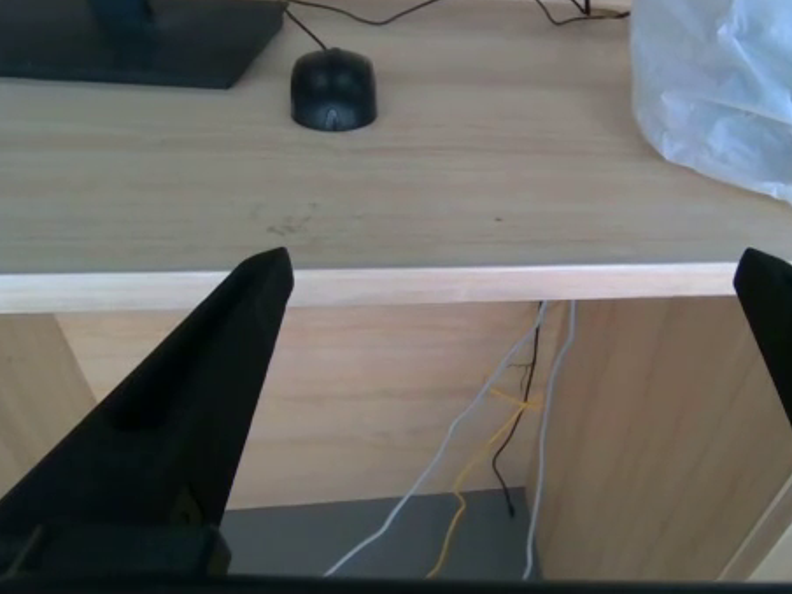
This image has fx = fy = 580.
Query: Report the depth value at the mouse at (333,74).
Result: 32.9 cm
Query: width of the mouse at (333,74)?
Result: 4.8 cm
